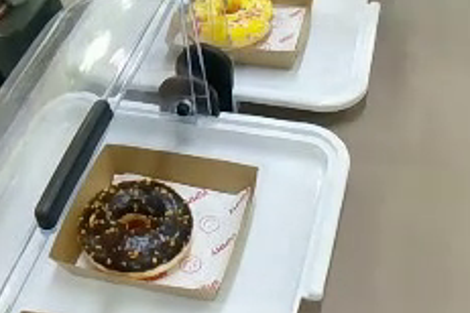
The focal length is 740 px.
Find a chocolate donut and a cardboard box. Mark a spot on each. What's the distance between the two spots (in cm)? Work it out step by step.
Chocolate donut: at (135, 228), depth ≈ 58.7 cm
Cardboard box: at (208, 173), depth ≈ 63.7 cm
Difference in the image plane ≈ 7.2 cm
Depth difference = 63.7 - 58.7 = 5.0 cm
Distance = sqrt(difference in the image plane^2 + depth difference^2) = sqrt(7.2^2 + 5.0^2) = 8.8 cm
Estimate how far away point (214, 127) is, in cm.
67.4
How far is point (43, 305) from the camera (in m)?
0.565
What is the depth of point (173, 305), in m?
0.562
